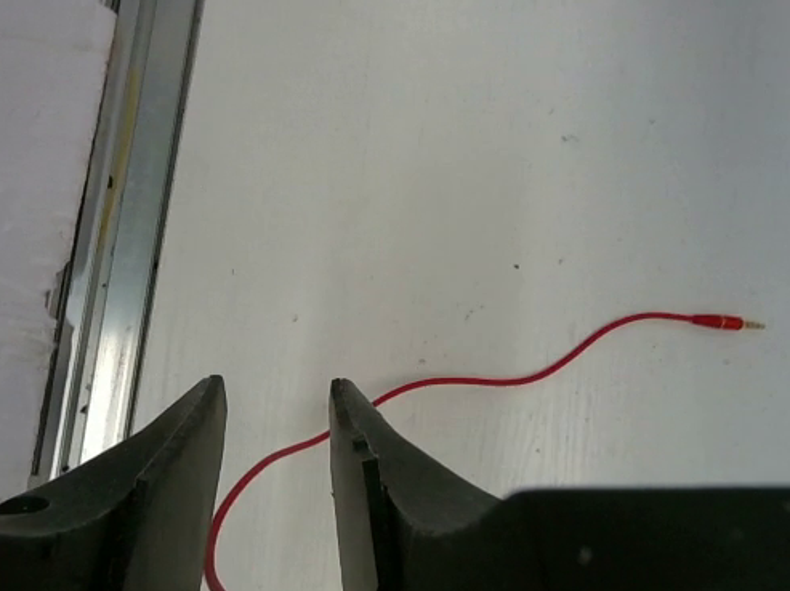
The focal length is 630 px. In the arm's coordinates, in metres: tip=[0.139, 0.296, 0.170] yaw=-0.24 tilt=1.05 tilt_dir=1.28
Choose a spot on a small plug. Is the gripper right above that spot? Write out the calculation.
Small plug: at (728, 321)
Going straight down, the gripper lands at: (262, 409)
Offset right in the image ≈ 0.239 m
Offset up in the image ≈ 0.046 m
Image right, in the arm's axes = (cos(yaw), sin(yaw)) = (cos(-0.24), sin(-0.24)) = (0.971, -0.238)
Image up, in the arm's axes = (-sin(yaw), cos(yaw)) = (0.238, 0.971)
Move = offset right × image right + offset up × image up = 0.239 × (0.971, -0.238) + 0.046 × (0.238, 0.971) = (0.243, -0.012) m
Target = tip + move = (0.139, 0.296) + (0.243, -0.012) = (0.382, 0.284) m
Length of the move = √(0.243² + (-0.012)²) = 0.243 m
Lined up (within 0.02 m)? 0.243 ≥ 0.02, so no
